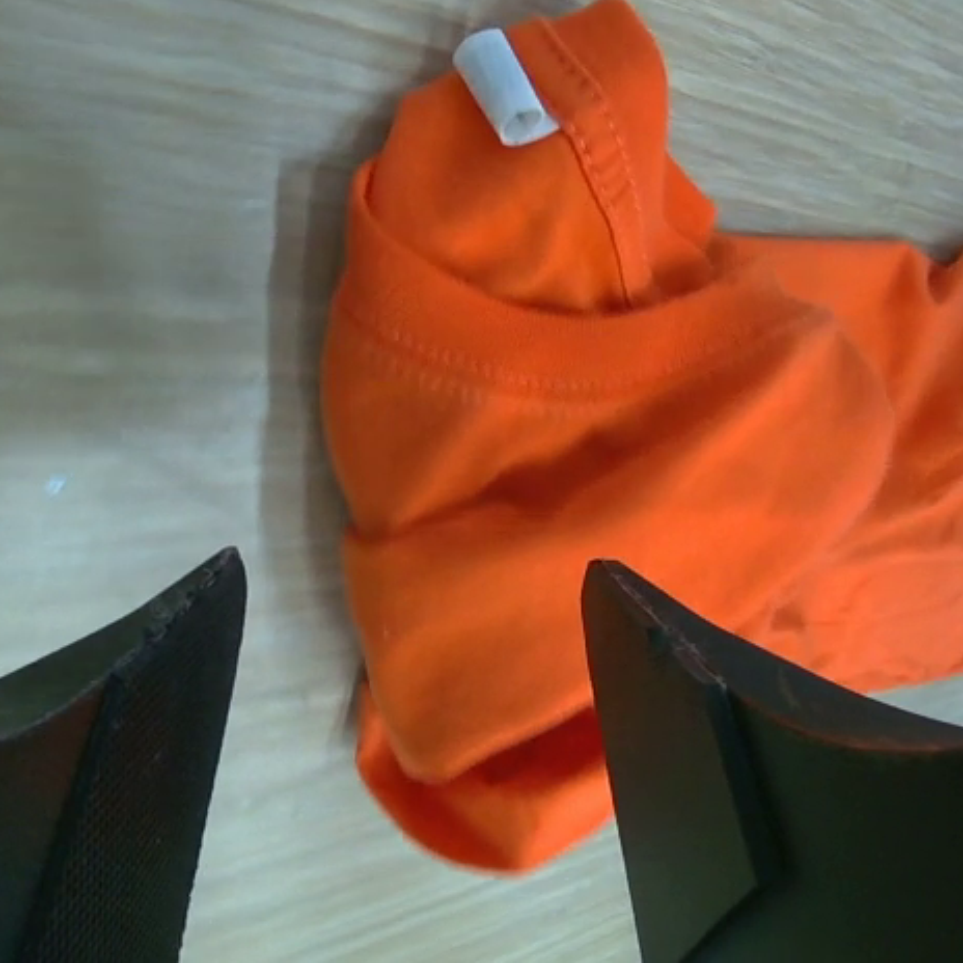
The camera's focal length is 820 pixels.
In the image, going from the cloth at 602,445 to the white label at 503,86, is the direction up or down?
(a) up
(b) down
a
Based on the photo, is the white label at 503,86 narrow enough to grip with fingers that open to 0.025 meters?
(a) No
(b) Yes
b
